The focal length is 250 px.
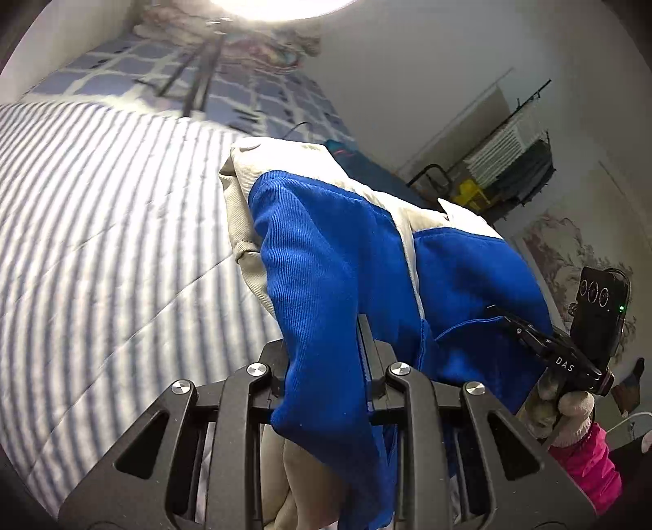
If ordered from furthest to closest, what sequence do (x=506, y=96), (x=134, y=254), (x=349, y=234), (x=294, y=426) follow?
(x=506, y=96), (x=134, y=254), (x=349, y=234), (x=294, y=426)

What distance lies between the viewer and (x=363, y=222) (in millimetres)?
136

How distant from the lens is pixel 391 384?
74mm

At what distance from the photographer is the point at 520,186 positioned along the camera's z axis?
1693mm

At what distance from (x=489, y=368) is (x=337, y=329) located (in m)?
0.193

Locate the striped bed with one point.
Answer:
(102, 244)

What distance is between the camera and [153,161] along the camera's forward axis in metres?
0.248

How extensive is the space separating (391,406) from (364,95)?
174.6 centimetres

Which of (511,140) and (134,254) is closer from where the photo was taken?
(134,254)

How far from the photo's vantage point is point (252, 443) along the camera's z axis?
47 millimetres

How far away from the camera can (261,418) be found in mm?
64

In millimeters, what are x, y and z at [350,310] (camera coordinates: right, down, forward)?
(10, 21, 98)

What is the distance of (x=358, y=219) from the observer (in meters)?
0.134

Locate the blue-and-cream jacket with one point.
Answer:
(338, 261)

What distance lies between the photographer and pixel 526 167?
5.267 ft

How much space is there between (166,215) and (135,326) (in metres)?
0.121

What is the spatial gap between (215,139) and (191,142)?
0.042 m

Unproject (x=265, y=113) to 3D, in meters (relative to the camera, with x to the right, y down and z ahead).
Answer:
(-0.150, -0.357, 0.542)

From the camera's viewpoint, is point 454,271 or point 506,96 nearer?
point 454,271
